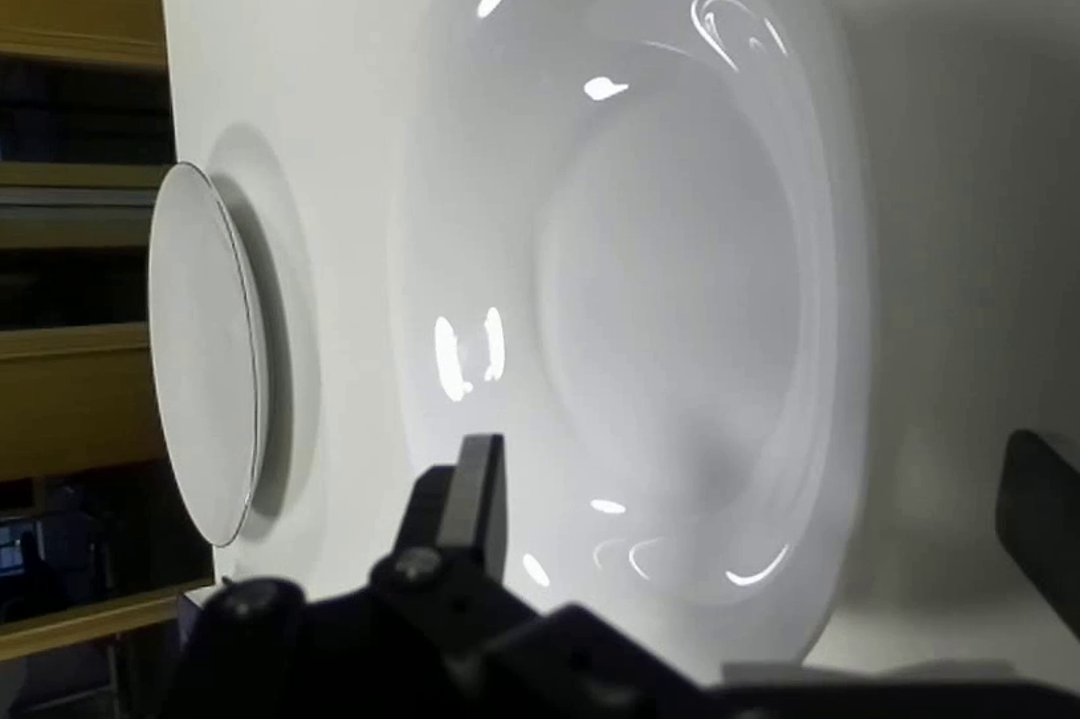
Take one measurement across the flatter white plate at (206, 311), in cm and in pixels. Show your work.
Physical span ≈ 24.8 cm
Edge pixels: (192, 165), (226, 543)
Apparent span = sqrt((226 - 192)^2 + (543 - 165)^2) = 380 px
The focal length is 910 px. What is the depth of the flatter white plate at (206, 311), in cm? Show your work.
Distance from the camera = focal length * physical span / apparent span = 910 * 24.8 / 380 = 59.4 cm
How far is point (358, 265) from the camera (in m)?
0.450
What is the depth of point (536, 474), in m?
0.318
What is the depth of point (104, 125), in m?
3.325
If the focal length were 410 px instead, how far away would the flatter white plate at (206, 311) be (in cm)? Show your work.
Distance from the camera = focal length * physical span / apparent span = 410 * 24.8 / 380 = 26.8 cm
